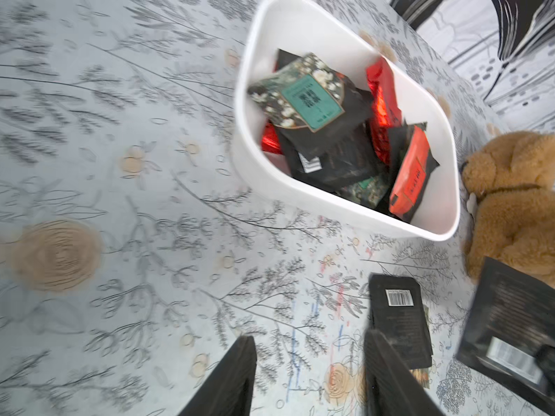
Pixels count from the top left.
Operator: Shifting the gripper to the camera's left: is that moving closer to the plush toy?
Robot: no
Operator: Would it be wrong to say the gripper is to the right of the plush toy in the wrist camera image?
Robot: yes
